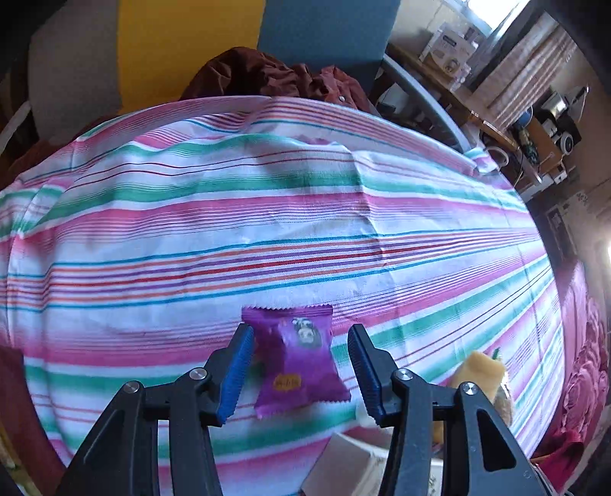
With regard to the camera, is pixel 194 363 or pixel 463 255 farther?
pixel 463 255

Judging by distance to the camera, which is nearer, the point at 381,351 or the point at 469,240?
the point at 381,351

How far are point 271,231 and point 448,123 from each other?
0.516 meters

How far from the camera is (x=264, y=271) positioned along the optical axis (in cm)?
15.6

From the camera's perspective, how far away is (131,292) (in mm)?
125

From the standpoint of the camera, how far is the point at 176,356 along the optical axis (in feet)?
0.400

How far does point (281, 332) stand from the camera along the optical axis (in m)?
0.116

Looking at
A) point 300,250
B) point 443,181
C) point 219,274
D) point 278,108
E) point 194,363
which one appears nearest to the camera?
point 194,363

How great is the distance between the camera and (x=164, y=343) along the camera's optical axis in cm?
12.2

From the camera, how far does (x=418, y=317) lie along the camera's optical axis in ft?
0.579

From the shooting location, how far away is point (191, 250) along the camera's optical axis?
14.6cm

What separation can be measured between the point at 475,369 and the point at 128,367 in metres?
0.232

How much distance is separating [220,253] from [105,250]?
0.088 meters

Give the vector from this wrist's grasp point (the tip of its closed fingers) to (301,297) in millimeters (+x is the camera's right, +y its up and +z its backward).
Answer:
(1, 14, -26)

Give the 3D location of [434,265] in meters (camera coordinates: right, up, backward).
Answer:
(0.128, 0.001, -0.199)

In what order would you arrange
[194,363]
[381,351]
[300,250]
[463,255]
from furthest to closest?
[463,255] > [300,250] > [194,363] > [381,351]

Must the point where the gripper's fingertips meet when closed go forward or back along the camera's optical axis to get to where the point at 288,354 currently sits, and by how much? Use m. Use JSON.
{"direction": "back", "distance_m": 0.019}

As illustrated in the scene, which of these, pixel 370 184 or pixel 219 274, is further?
pixel 370 184

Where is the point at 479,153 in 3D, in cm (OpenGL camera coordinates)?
(39.6, 25.1, -36.2)

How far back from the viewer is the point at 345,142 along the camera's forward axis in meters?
0.218

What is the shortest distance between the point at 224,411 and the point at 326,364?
63 millimetres

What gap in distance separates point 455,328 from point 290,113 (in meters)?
0.261

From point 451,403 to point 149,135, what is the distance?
272 mm

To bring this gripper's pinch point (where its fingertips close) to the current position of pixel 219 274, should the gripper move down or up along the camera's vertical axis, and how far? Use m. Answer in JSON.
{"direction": "up", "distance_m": 0.030}

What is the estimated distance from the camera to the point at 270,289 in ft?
0.501

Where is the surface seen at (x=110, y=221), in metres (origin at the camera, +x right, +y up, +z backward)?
(-0.139, 0.033, -0.128)

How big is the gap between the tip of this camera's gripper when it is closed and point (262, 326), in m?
0.022
